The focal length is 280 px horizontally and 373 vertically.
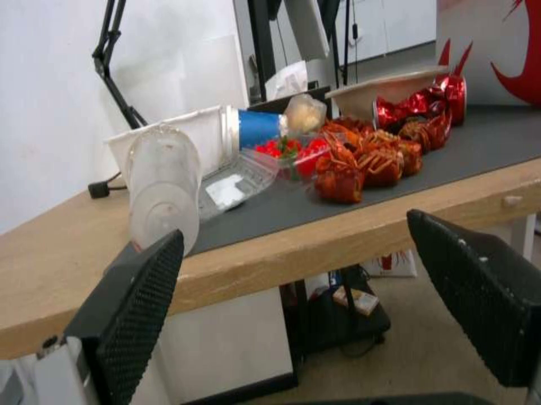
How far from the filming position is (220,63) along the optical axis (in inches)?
30.06

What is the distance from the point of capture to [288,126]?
536 mm

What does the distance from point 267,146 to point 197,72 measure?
0.42 m

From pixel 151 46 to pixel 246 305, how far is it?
698 mm

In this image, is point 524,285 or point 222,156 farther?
point 222,156

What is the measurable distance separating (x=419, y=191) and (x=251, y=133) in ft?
1.05

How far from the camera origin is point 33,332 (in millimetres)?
232

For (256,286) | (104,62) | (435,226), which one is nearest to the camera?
(435,226)

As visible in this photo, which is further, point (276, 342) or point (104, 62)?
point (276, 342)

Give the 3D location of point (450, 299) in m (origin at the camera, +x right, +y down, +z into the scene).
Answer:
(0.068, 0.026, 0.103)

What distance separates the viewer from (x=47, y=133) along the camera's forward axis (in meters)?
0.81

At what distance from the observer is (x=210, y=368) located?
41.15 inches

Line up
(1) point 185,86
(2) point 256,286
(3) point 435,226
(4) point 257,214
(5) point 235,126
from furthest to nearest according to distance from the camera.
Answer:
(1) point 185,86
(5) point 235,126
(4) point 257,214
(2) point 256,286
(3) point 435,226

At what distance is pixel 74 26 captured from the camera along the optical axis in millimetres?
754

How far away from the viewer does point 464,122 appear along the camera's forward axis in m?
0.41

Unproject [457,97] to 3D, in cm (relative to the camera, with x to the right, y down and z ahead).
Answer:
(26.9, -11.9, 39.1)

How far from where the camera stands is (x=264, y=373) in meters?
1.07

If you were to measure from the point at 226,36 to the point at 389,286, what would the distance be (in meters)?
1.21

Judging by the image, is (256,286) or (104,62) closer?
(256,286)

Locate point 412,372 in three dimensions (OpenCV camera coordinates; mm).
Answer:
(531, 464, 1019)

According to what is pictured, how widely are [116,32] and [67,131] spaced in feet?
1.12

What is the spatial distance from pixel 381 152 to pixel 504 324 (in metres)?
0.21

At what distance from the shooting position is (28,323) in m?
0.23
